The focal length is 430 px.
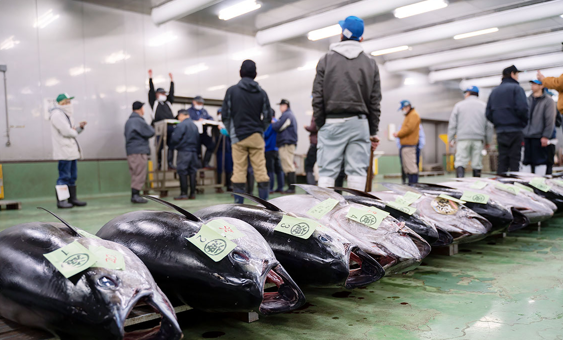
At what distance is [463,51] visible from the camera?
14.8 m

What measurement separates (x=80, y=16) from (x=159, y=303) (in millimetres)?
10260

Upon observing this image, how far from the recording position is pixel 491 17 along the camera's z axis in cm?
1132

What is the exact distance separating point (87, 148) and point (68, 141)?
3.40 meters

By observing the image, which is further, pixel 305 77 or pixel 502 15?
pixel 305 77

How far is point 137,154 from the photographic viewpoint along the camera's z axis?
773cm

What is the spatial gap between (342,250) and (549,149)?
21.3 ft

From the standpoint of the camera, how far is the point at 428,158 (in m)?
21.2

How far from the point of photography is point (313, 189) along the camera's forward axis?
249 centimetres

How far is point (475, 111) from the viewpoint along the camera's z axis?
7.10m

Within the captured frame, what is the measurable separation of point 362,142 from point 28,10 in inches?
331

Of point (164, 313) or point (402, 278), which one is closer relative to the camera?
point (164, 313)

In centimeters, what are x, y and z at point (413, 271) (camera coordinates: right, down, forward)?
(81, 62, 263)

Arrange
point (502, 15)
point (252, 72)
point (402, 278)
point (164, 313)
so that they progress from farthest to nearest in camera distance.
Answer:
1. point (502, 15)
2. point (252, 72)
3. point (402, 278)
4. point (164, 313)

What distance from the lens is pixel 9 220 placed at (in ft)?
17.9

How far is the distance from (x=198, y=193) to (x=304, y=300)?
8.26m

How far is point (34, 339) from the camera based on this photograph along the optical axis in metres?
1.28

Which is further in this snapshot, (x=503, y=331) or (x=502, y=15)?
(x=502, y=15)

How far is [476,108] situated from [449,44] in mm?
9161

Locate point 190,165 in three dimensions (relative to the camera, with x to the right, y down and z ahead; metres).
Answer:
(-1.77, -0.09, 8.31)

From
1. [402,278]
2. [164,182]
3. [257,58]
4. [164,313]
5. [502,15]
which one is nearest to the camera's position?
[164,313]

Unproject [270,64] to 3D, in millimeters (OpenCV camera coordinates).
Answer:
(-340, -3319, 13573)

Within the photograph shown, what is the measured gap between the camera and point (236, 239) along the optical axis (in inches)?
60.1
